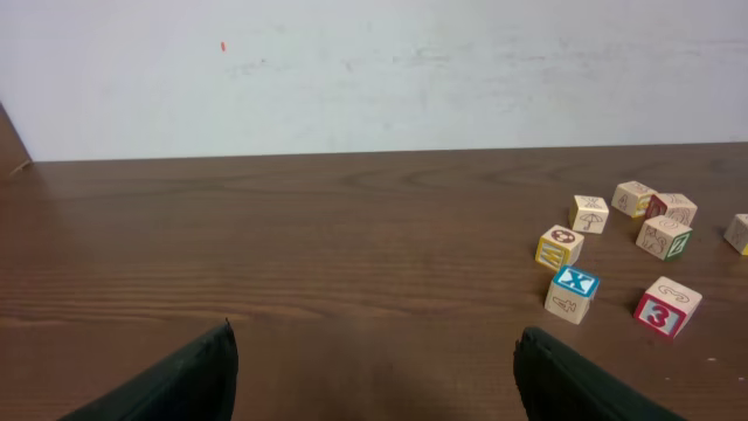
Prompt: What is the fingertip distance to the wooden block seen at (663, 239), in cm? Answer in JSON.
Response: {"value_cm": 38.1}

